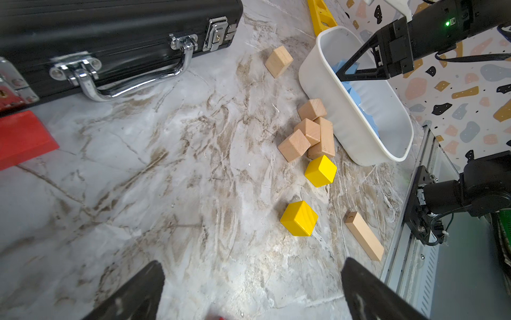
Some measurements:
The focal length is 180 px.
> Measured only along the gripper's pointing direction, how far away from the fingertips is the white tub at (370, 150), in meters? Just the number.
0.217
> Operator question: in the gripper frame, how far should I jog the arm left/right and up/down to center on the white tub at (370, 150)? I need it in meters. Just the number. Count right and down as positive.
+0.197, +0.026
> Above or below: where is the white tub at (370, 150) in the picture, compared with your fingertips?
above
